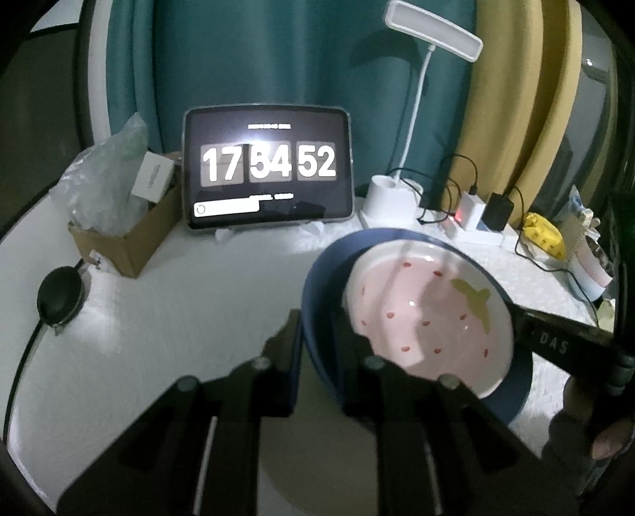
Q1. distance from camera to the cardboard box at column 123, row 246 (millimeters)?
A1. 204 millimeters

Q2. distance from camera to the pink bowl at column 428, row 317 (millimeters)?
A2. 174 millimeters

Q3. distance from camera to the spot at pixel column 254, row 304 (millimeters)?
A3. 241 millimeters

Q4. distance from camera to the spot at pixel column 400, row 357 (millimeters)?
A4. 154 millimeters

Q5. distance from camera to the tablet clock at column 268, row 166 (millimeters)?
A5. 313 millimeters

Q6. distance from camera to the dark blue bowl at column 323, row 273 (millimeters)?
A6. 142 millimeters

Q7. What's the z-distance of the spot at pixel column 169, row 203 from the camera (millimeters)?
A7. 282 millimeters

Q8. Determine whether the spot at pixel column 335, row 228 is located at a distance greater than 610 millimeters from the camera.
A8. No

